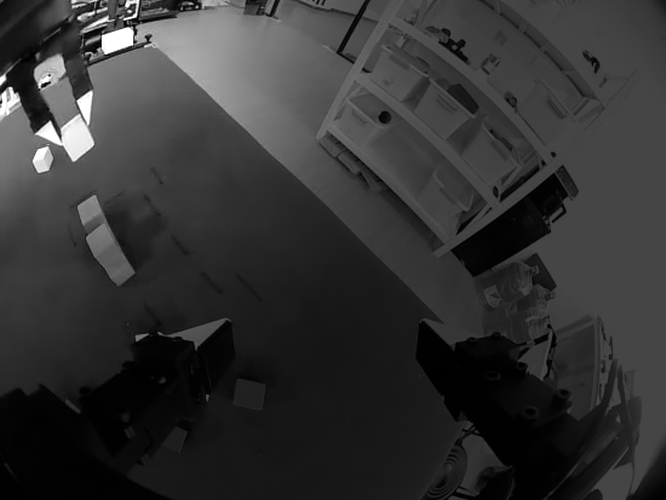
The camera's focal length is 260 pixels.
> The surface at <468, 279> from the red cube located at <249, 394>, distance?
166.1 cm
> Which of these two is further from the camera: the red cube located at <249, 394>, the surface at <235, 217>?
The surface at <235, 217>
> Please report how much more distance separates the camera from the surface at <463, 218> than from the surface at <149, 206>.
126.5 cm
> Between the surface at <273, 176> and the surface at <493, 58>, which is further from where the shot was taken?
The surface at <493, 58>
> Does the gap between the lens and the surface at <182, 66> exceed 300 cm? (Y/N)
N
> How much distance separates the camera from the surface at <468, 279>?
155.3 cm
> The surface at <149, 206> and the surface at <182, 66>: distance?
211.8 cm
